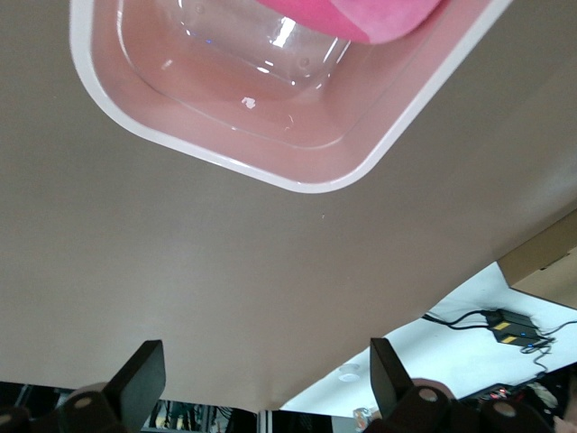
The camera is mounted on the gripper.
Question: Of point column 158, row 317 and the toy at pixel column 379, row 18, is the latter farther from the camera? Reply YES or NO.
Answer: NO

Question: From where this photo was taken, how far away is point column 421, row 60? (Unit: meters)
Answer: 0.258m

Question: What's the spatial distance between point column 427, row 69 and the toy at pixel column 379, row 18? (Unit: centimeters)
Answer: 5.3cm

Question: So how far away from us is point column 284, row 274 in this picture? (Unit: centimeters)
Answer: 65.0cm

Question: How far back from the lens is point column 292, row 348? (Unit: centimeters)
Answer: 87.4cm

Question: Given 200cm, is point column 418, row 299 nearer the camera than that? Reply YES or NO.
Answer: YES

